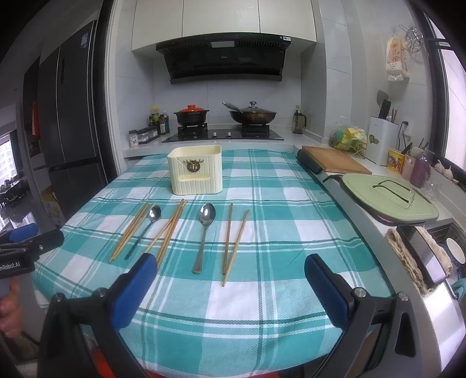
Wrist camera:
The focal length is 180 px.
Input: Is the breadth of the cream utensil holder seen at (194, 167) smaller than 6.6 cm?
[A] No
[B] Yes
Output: A
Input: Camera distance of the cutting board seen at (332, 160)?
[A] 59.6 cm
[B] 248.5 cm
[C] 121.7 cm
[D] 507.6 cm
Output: A
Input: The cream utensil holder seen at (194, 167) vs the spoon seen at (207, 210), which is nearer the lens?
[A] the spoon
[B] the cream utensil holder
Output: A
